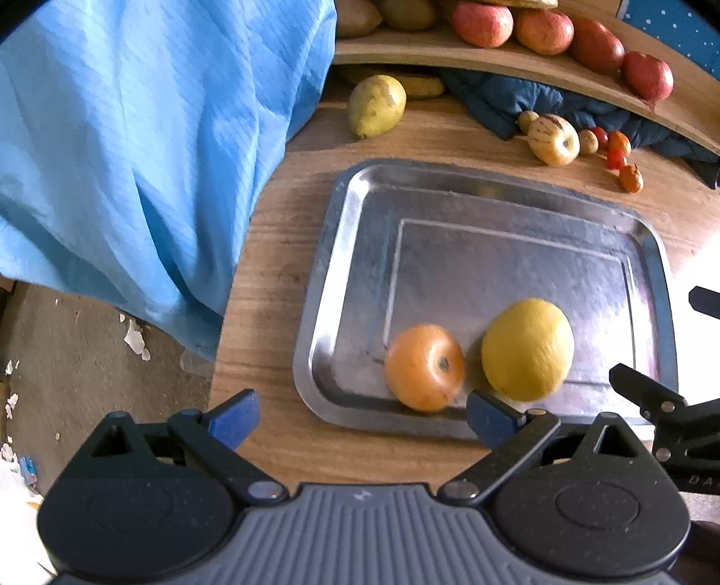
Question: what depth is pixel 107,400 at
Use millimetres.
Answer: 931 mm

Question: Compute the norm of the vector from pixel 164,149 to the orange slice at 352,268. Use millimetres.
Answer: not in frame

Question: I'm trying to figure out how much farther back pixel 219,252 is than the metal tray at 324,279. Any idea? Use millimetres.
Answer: 34 mm

